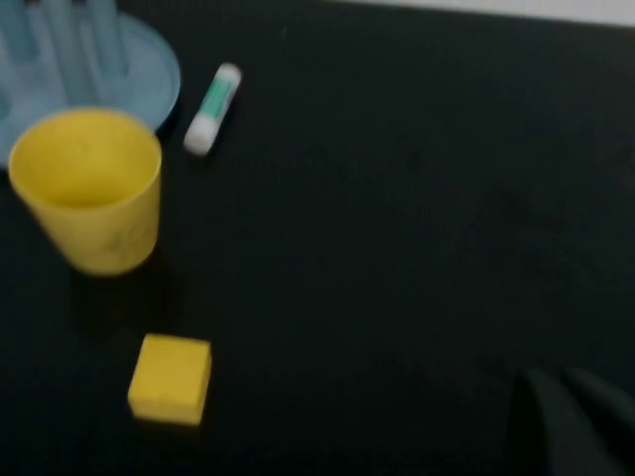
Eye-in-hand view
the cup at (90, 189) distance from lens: 391 mm.
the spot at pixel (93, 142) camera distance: 373 mm.
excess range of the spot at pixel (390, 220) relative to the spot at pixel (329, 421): 101 mm.
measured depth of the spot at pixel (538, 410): 96 mm.
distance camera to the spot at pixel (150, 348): 323 mm.
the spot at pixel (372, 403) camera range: 358 mm.
